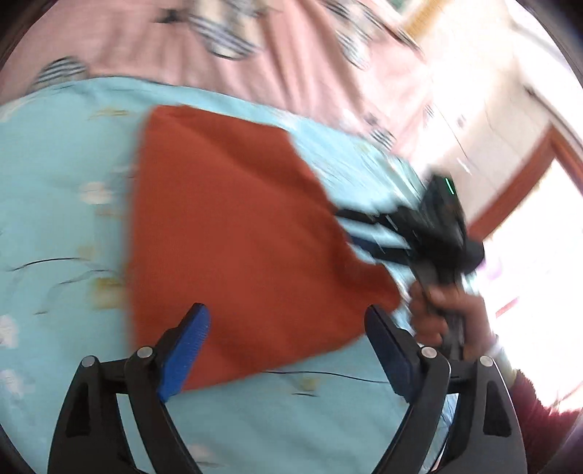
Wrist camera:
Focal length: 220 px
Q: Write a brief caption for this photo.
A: Handling rust-brown fabric on a bed
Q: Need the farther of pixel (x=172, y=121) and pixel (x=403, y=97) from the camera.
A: Pixel (x=403, y=97)
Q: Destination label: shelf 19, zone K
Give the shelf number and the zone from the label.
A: shelf 19, zone K
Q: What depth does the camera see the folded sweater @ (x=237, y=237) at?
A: 20.5cm
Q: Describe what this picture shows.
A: A piece of rust-brown fabric lies on pale-blue floral bedding while a hand at the right holds a black gripper device near its edge, with pink fabric behind.
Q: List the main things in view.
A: brown cloth, floral bedding, pink fabric, black grippers, hand
